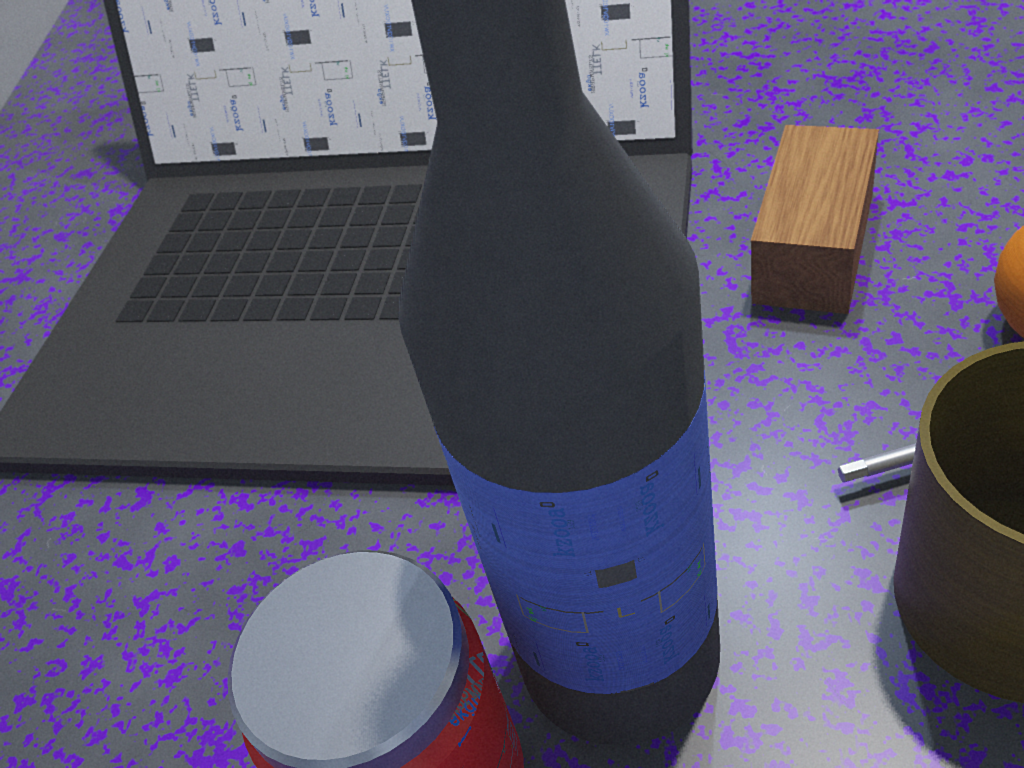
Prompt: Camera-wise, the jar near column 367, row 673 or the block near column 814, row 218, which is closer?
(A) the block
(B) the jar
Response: B

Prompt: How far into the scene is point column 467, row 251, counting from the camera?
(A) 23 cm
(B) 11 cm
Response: A

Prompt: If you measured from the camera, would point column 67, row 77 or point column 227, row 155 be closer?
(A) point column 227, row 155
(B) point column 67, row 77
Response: A

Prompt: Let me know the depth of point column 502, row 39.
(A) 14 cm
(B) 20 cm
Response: B

